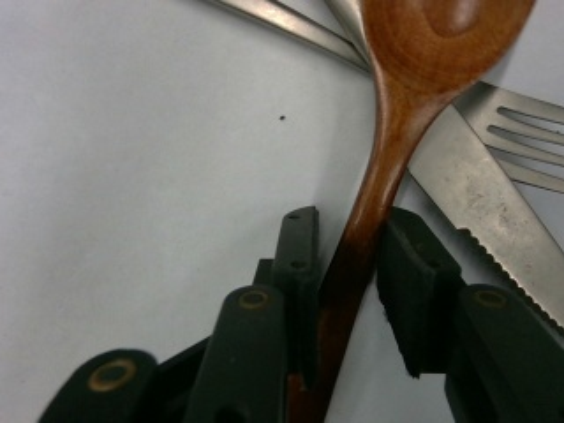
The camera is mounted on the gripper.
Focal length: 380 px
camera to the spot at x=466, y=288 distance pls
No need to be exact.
approximately 0.07 m
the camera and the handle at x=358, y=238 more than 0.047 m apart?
yes
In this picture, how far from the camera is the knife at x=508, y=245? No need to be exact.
approximately 0.10 m
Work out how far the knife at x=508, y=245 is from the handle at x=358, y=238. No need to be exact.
approximately 0.04 m
